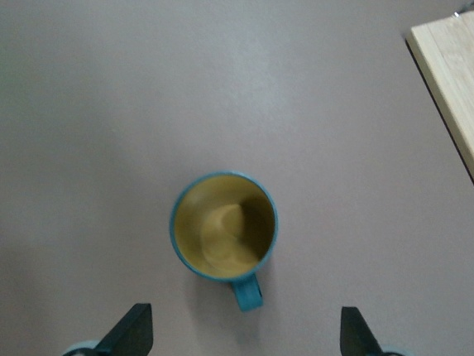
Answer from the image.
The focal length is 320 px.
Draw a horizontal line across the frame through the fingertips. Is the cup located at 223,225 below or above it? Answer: above
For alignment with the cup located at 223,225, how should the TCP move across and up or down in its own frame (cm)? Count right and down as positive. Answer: -3.5, -2.4
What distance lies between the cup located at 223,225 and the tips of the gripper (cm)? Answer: 17.4
